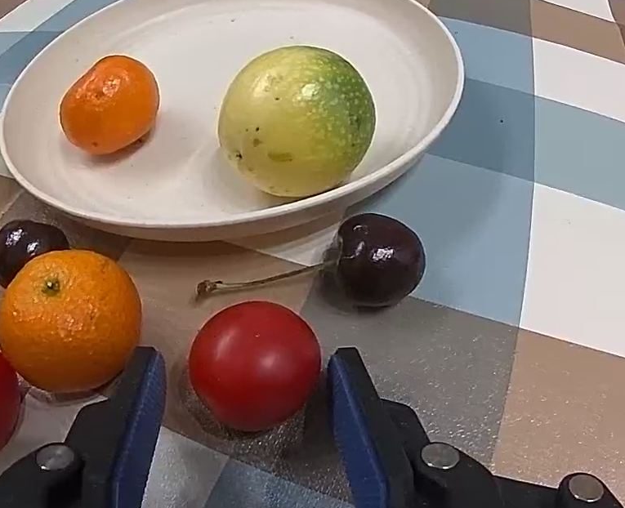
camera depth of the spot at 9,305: 11.4 cm
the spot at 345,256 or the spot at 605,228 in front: the spot at 345,256
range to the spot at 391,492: 7.5 cm
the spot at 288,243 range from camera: 16.6 cm
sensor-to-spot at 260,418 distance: 11.3 cm
